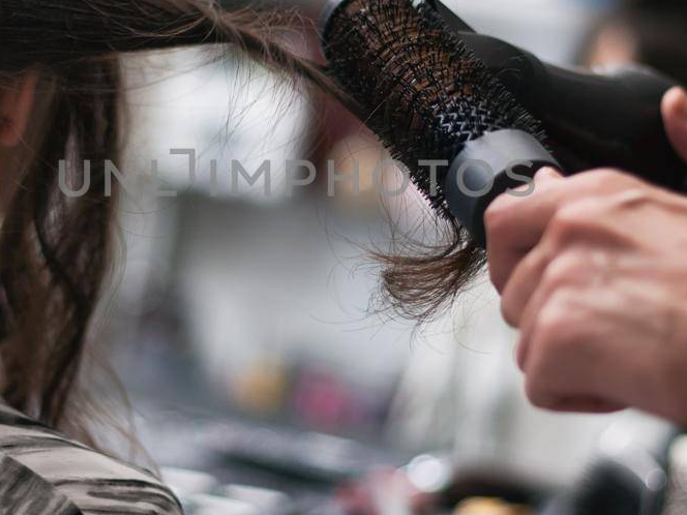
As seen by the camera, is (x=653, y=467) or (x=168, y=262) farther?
(x=168, y=262)

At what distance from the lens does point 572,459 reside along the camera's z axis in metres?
1.86

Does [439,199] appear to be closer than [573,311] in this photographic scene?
No

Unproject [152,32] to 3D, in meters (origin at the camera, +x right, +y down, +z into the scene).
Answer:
(-0.10, -0.11, 0.68)

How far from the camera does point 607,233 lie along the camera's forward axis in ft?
1.45

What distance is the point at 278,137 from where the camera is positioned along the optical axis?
2.18 m

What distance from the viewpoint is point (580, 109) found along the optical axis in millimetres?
650

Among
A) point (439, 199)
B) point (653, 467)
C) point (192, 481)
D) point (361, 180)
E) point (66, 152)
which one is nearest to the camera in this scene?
point (439, 199)

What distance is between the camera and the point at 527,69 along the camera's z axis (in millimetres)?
628

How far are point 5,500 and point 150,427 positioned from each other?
39.4 inches

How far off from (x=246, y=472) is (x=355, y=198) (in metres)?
0.77

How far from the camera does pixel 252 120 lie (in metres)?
2.16

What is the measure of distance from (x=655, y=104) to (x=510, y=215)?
221mm

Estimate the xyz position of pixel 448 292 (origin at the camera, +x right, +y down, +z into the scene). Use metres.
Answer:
(0.05, 0.02, 0.68)

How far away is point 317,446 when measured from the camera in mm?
1604

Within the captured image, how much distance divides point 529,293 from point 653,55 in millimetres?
1293

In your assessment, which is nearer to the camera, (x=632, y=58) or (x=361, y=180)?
(x=632, y=58)

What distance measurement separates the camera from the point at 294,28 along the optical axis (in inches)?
33.6

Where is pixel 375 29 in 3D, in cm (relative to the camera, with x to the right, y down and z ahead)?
(1, -10, 61)

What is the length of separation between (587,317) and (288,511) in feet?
2.88

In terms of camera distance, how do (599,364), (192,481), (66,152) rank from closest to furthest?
(599,364) → (66,152) → (192,481)

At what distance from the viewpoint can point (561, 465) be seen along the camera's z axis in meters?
1.87

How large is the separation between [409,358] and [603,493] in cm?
96
